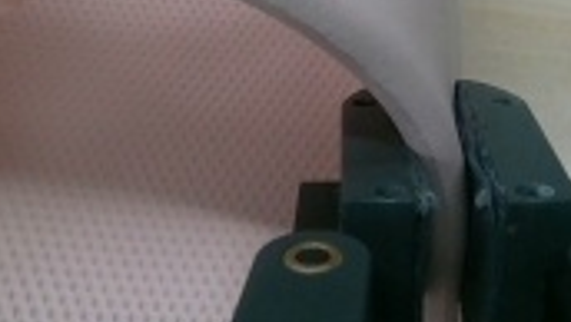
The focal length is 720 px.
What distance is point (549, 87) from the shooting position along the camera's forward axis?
0.172 meters

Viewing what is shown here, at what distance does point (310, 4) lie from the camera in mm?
72

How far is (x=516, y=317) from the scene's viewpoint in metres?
0.075

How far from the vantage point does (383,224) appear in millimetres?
75

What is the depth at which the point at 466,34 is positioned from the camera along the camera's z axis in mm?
180
